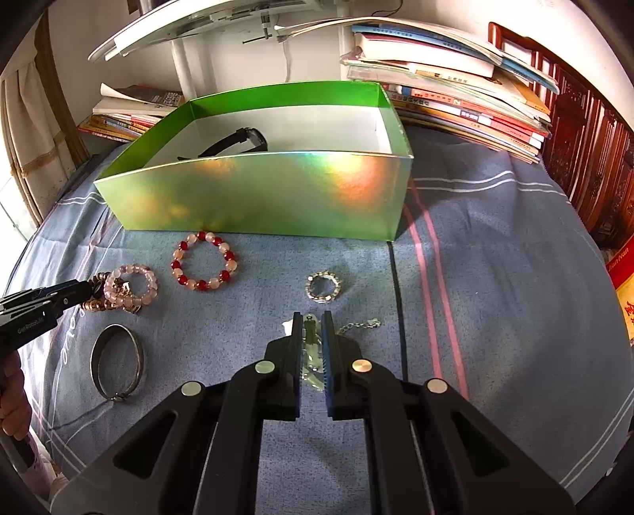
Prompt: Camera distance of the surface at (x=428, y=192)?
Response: 20.4 centimetres

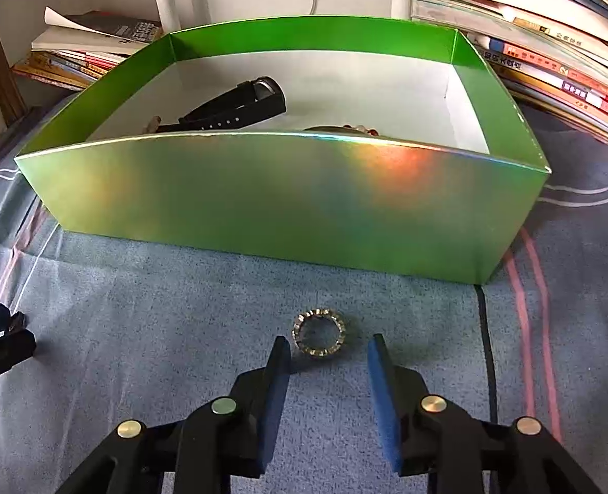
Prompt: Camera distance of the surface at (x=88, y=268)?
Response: 16.7 centimetres

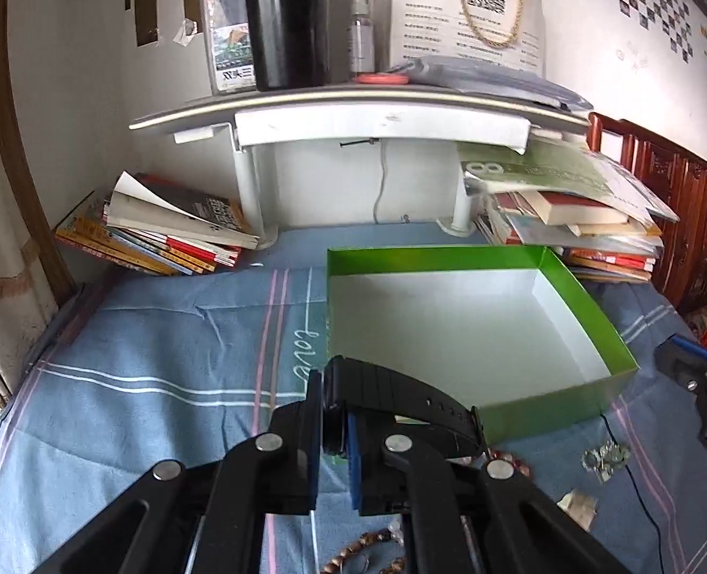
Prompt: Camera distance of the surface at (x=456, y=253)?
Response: 35.6 centimetres

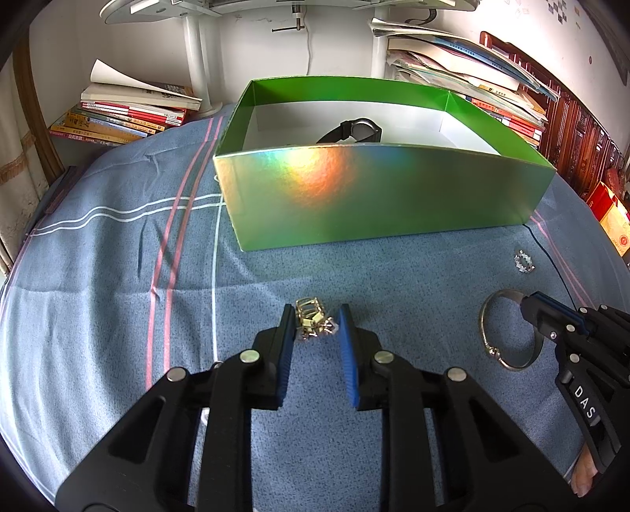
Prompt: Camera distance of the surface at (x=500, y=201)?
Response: 14.8 centimetres

